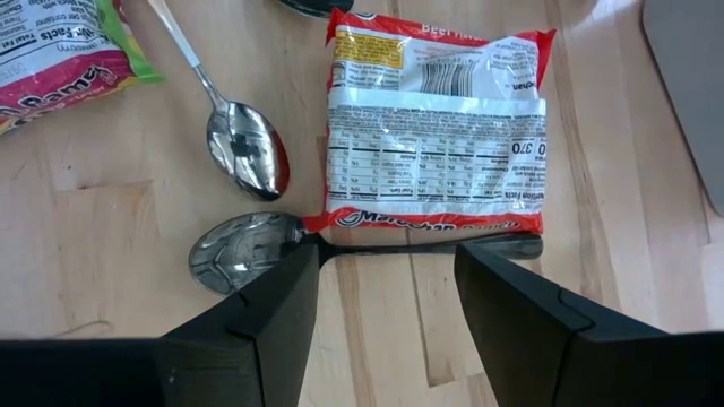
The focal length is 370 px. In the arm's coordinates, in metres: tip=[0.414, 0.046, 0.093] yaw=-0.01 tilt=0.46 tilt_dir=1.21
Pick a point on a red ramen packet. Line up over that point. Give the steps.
Red ramen packet: pixel (436, 124)
Going straight down, the gripper lands at: (349, 247)
Gap right in the image ≈ 0.039 m
Gap up in the image ≈ 0.063 m
Image right, in the arm's axes = (cos(yaw), sin(yaw)) = (cos(-0.01), sin(-0.01)) = (1.000, -0.010)
Image up, in the arm's axes = (-sin(yaw), cos(yaw)) = (0.010, 1.000)
Move = gap right × image right + gap up × image up = 0.039 × (1.000, -0.010) + 0.063 × (0.010, 1.000) = (0.040, 0.063) m
Goal = tip + move = (0.414, 0.046) + (0.040, 0.063) = (0.454, 0.109) m
Distance to move = √(0.040² + 0.063²) = 0.075 m
Lined up before the move (within 0.02 m)? 0.075 ≥ 0.02, so no
